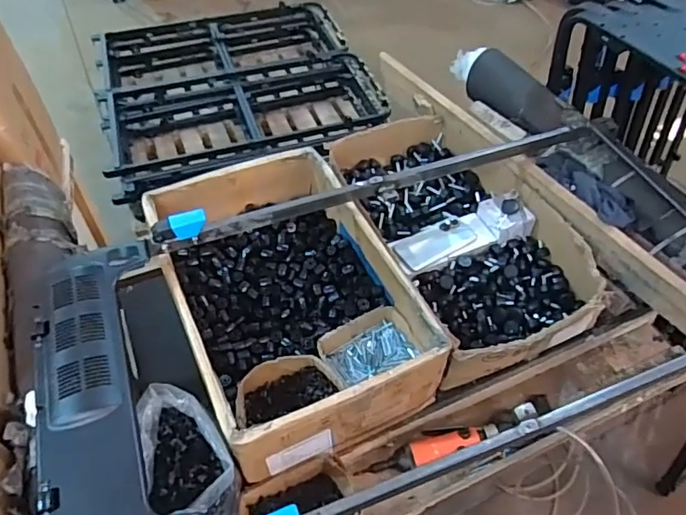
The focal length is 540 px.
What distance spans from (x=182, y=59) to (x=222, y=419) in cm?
232.5

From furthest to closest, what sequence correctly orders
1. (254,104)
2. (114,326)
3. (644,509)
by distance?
(254,104) > (644,509) > (114,326)

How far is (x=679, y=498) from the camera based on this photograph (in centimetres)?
149.7

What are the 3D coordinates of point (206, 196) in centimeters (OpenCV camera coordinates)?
(-26.1, -11.6, 103.1)

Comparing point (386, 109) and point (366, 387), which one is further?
point (386, 109)

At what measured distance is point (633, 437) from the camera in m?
1.595

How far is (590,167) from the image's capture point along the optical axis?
1.052 metres

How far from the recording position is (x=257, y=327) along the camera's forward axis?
95.3 cm

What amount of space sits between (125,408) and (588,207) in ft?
2.730

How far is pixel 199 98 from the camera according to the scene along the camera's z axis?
7.969ft

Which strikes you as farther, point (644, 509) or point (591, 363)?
point (644, 509)

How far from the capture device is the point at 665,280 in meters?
0.888

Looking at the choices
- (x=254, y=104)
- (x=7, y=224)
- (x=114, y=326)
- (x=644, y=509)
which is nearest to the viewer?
(x=114, y=326)

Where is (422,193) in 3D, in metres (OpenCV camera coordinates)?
(0.176, -0.142, 1.189)

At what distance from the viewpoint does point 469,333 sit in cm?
96.1

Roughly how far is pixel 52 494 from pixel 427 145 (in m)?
0.978

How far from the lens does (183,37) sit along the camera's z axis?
256.0cm

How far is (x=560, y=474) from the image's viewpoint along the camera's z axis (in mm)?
1504

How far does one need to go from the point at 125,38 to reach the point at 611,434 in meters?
2.534

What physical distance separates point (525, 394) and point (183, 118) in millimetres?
1962

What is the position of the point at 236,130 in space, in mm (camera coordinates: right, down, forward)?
(-460, -552, 2339)

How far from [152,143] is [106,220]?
19.25 inches
